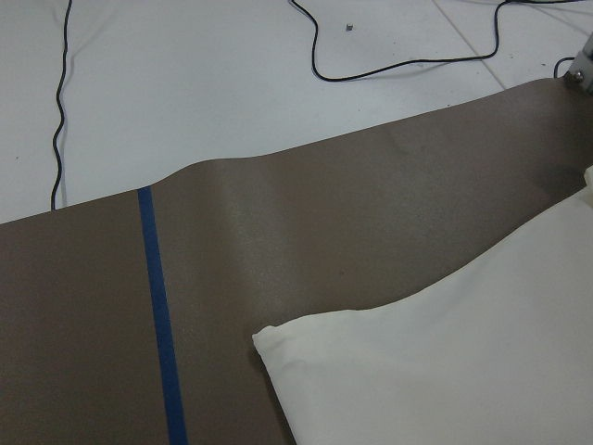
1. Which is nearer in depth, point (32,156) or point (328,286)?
point (328,286)
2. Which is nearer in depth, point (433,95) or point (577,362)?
point (577,362)
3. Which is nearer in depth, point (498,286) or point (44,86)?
point (498,286)
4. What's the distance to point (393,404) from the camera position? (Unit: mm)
246
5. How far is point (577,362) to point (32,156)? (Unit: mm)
555
